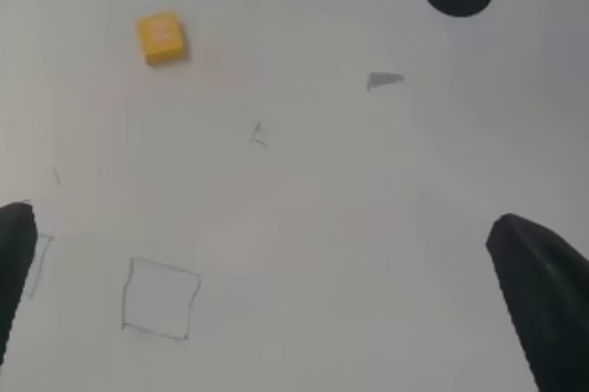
After the wrist spins the camera 180 degrees about its viewing axis, where does the square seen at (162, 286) appear, left or right?

right

Is the square most distant from the right or left edge of the photo?

right

